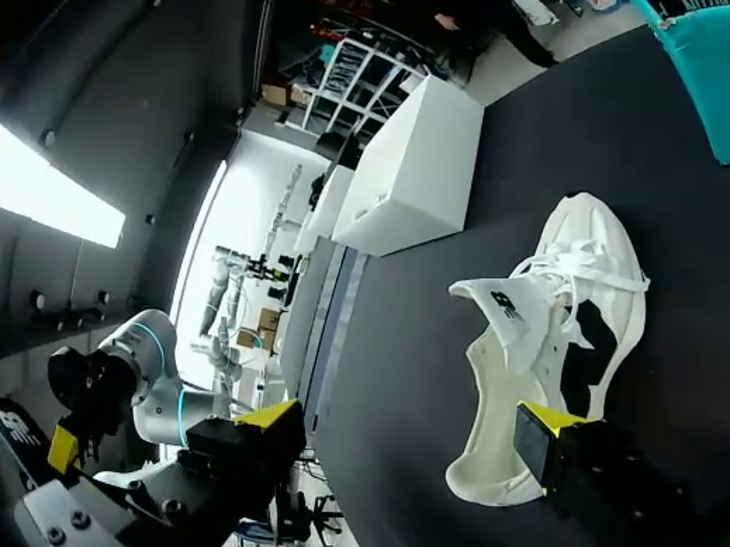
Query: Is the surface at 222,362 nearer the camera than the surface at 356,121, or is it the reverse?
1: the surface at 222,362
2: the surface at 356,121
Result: 1
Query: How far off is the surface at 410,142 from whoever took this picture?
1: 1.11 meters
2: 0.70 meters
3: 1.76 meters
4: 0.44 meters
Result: 4
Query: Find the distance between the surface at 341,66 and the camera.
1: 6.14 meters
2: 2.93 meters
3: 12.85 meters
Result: 2
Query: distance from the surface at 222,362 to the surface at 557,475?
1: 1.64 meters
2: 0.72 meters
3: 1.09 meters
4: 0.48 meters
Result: 1
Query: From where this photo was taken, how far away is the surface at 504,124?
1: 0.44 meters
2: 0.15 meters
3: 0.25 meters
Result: 1
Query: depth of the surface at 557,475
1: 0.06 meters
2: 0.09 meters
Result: 1
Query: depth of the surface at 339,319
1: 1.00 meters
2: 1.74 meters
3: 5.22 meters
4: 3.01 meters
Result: 1
